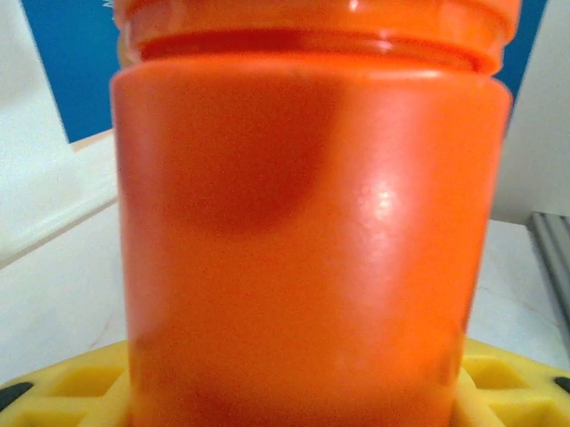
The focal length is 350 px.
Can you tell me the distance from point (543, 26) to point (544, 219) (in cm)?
30.3

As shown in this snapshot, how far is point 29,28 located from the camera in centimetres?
49.6

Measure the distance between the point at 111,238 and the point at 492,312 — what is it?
0.548m

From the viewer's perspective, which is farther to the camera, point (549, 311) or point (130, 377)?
point (549, 311)

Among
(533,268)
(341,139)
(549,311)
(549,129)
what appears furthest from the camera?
(549,129)

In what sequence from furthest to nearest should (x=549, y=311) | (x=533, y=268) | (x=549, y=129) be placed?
(x=549, y=129) → (x=533, y=268) → (x=549, y=311)

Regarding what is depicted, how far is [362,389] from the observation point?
5.0 cm

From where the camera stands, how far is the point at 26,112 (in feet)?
1.669

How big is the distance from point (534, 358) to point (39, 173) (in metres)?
0.698

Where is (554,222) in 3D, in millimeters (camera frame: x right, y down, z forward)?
(452, 17, 583)

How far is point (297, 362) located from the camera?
1.92 inches

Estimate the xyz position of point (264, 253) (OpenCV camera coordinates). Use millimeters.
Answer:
(-3, 5, 46)

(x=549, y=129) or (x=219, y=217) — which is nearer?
(x=219, y=217)

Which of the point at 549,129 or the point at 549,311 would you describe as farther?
the point at 549,129

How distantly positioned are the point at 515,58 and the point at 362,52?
0.626 metres

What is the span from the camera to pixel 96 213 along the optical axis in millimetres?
646

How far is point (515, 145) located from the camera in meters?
0.581

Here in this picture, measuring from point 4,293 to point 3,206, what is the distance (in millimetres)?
130

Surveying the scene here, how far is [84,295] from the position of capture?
44.4 centimetres

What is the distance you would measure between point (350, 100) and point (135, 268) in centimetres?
4.0

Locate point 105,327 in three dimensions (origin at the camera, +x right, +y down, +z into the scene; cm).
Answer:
(-20.7, 13.2, 39.9)

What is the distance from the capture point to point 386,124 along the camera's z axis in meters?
0.043

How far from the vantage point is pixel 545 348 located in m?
0.368
